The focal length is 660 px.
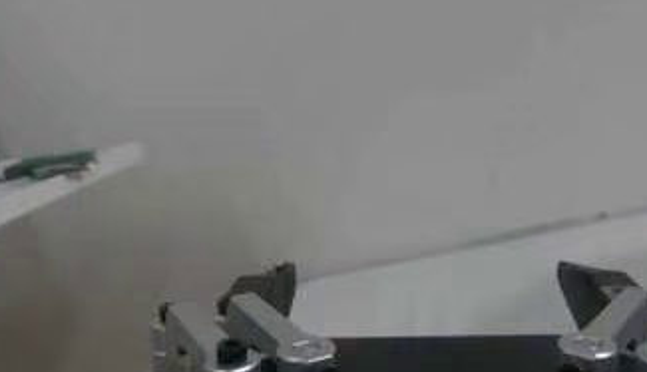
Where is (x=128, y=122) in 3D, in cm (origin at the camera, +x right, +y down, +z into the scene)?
(-22.6, -7.6, 78.9)

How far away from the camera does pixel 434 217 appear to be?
0.736m

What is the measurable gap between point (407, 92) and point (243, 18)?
19.7 centimetres

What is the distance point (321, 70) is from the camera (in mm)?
716

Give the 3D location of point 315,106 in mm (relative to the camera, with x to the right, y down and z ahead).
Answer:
(-8, -89, 730)

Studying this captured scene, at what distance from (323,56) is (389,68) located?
0.074 m

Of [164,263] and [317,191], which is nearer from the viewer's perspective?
[317,191]

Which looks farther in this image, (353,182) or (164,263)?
(164,263)

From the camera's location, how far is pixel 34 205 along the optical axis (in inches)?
20.72

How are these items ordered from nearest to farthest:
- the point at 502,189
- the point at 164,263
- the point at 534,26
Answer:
the point at 534,26 → the point at 502,189 → the point at 164,263

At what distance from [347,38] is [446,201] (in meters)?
0.211

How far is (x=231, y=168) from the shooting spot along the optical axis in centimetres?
77.5

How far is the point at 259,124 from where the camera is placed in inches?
29.59

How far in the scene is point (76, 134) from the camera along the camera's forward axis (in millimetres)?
808

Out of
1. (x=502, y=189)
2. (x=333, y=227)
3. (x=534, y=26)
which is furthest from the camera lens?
(x=333, y=227)

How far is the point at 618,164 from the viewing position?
670 millimetres

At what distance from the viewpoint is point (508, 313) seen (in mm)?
560

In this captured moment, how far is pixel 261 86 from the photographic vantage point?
73.7cm

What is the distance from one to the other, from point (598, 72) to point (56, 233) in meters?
0.669

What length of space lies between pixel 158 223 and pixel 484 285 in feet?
1.324

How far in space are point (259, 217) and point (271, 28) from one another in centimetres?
22.0

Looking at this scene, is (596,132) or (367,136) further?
(367,136)

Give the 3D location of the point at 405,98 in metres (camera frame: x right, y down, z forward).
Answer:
(0.090, -0.095, 0.704)
